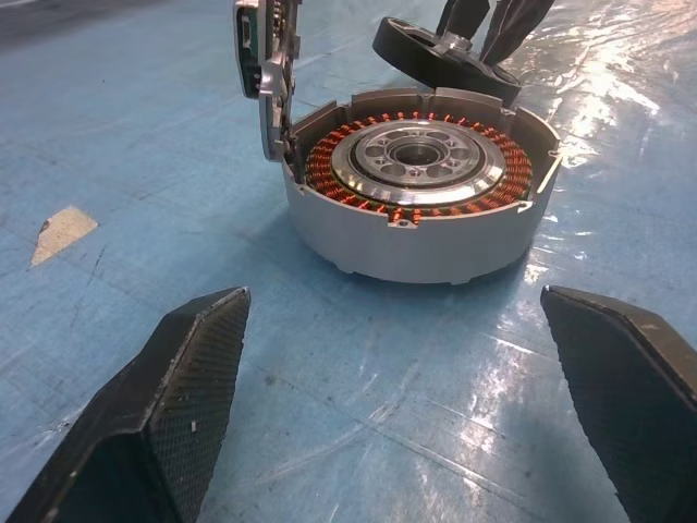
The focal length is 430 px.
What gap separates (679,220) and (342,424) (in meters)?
0.15

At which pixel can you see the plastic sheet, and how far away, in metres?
[610, 97], 0.252 metres

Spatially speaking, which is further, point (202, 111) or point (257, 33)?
point (202, 111)

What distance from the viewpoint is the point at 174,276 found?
0.498 feet

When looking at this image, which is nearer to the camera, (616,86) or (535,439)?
(535,439)

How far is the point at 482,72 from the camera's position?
21.4 centimetres

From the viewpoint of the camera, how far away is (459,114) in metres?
0.17

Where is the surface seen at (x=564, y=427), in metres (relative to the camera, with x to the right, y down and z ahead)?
(0.055, 0.041, 0.109)

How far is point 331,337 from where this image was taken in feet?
0.43

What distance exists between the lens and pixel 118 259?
0.16 meters

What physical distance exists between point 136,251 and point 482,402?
0.13 m

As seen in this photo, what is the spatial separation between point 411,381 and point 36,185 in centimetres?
19.9

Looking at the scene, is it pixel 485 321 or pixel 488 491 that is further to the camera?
pixel 485 321

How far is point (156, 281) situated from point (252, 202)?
5.4cm

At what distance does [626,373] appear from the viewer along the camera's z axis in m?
0.07

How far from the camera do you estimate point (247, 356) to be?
0.13m

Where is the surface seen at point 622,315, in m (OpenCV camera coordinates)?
(0.048, 0.009, 0.075)

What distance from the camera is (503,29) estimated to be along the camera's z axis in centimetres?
21.8
